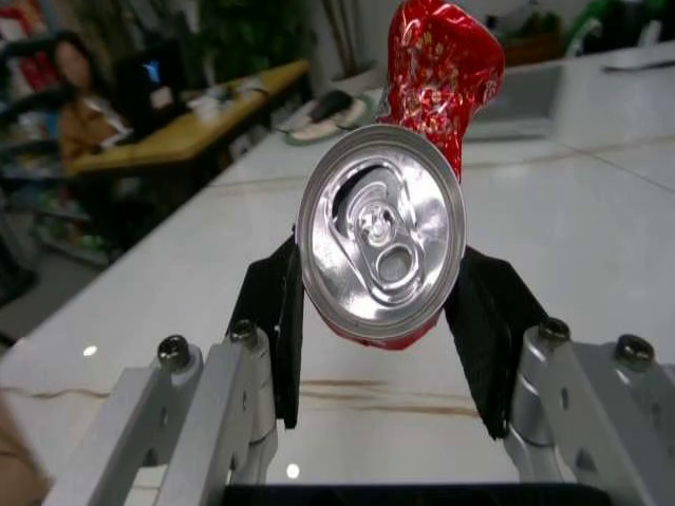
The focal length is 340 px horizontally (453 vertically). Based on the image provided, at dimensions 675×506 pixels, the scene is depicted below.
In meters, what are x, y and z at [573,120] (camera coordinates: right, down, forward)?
(0.312, -0.131, 0.452)

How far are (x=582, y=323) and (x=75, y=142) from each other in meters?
2.438

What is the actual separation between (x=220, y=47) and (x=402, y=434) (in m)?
2.738

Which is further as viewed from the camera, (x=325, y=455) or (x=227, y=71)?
(x=227, y=71)

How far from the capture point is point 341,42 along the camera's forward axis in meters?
2.322

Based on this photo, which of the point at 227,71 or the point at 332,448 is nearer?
the point at 332,448

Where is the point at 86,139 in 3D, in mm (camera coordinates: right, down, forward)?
(-1460, -492, 1951)

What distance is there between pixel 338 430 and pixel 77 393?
1.068 ft

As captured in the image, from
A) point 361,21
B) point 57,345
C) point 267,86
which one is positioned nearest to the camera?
point 57,345

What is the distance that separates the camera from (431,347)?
28.2cm

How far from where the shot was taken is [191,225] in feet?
2.019

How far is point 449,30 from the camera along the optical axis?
0.427 ft

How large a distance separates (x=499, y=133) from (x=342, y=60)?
209.0 cm

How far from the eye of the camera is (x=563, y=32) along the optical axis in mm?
1707

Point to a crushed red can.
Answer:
[385, 237]

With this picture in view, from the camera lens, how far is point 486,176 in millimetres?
427

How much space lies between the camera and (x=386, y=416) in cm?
25.3

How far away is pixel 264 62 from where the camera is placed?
94.50 inches
